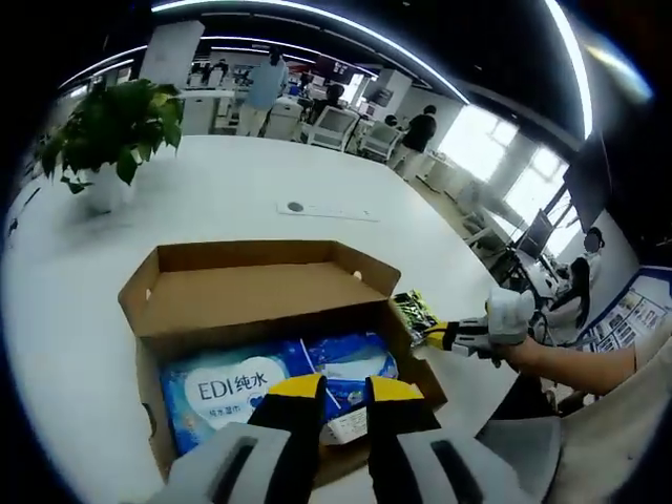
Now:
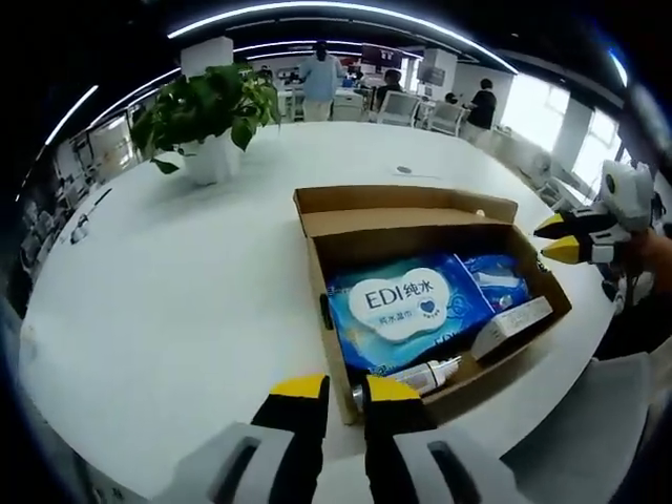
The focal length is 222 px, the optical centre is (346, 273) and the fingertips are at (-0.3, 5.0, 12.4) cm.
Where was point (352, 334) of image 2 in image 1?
[188, 420]
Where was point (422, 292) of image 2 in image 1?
[254, 386]
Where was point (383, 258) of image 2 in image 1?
[220, 345]
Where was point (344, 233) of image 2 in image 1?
[171, 332]
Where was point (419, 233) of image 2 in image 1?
[255, 325]
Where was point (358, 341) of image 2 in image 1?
[195, 428]
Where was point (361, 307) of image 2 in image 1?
[195, 396]
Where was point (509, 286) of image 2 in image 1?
[362, 379]
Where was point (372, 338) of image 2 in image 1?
[206, 427]
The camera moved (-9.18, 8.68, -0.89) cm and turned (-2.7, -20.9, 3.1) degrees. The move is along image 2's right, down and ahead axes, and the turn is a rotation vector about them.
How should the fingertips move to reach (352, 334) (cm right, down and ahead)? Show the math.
In image 1: (188, 420)
Lens distortion: too large to triangulate
Depth ≈ 19.5 cm
Right of the camera = (x - centre x) * depth / focal length = (352 - 346) * 19.5 / 222 = 0.5 cm
Down from the camera = (y - centre y) * depth / focal length = (334 - 273) * 19.5 / 222 = 5.4 cm
From the fingertips = (right, down, depth) - fingertips = (0.5, 5.4, 19.5) - (-0.3, 5.0, 12.4) = (0.8, 0.4, 7.1) cm
Between the fingers? no
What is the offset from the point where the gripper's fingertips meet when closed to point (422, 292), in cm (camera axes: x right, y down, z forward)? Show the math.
In image 1: (254, 386)
Lens distortion: too large to triangulate
Depth ≈ 22.2 cm
Right of the camera ≈ 8.0 cm
Down from the camera ≈ 2.0 cm
From the fingertips = (right, down, depth) - fingertips = (8.0, 2.0, 22.2) - (-0.3, 5.0, 12.4) = (8.3, -3.0, 9.8) cm
Between the fingers? no
